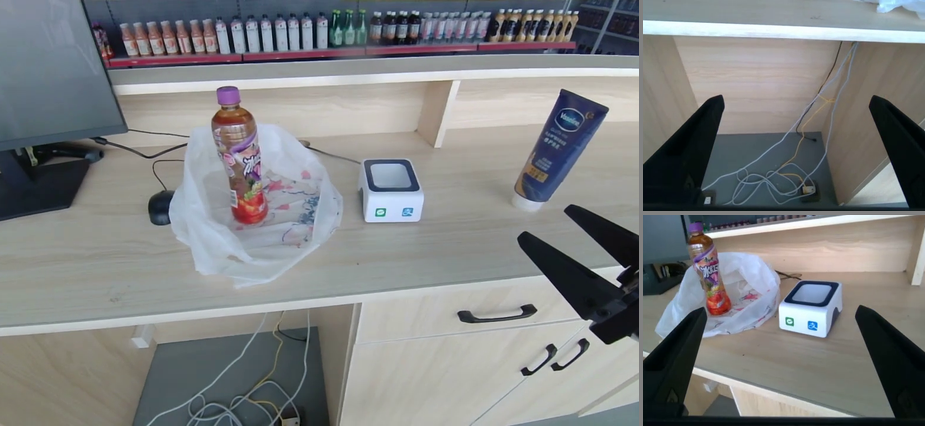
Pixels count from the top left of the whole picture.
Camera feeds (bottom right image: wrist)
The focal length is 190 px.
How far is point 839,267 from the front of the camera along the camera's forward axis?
655 millimetres

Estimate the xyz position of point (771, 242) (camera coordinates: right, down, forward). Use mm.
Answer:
(-47, -282, 693)

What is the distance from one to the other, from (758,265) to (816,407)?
0.422 metres

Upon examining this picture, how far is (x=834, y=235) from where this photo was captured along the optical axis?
0.607m

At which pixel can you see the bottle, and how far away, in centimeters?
[709, 272], 44.1 centimeters

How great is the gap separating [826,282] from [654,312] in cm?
51.9

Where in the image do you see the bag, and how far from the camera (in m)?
(751, 311), 0.423 m

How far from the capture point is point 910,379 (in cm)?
8.0

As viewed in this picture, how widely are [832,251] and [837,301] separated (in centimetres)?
30.5

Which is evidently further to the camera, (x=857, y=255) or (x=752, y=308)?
(x=857, y=255)

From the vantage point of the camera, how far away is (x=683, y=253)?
0.673 metres

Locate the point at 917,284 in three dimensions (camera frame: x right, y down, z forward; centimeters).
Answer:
(33.0, -9.0, 50.9)

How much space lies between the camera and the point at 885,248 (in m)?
0.579

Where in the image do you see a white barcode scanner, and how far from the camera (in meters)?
[812, 308], 0.352 meters

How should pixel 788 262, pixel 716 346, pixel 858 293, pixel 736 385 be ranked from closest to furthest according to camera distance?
pixel 736 385
pixel 716 346
pixel 858 293
pixel 788 262

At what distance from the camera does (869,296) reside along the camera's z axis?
0.491m

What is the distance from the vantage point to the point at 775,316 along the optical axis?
449 millimetres

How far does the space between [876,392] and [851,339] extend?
113mm

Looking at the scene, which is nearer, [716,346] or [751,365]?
[751,365]

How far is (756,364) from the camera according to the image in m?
0.333
